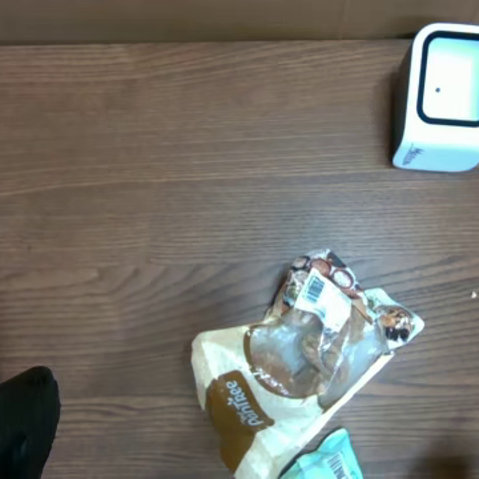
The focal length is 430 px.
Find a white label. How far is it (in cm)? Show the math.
Location: (321, 300)
Edges: (303, 287), (347, 316)
Apparent size = √((347 - 303)² + (316 - 287)²) = 53 px
Actual size ≈ 4.9 cm
Depth = focal length × actual size / apparent size = 430 × 4.9 / 53 = 39.8 cm
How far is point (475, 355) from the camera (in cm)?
42.7
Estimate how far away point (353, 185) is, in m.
0.458
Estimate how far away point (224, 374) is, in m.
0.367
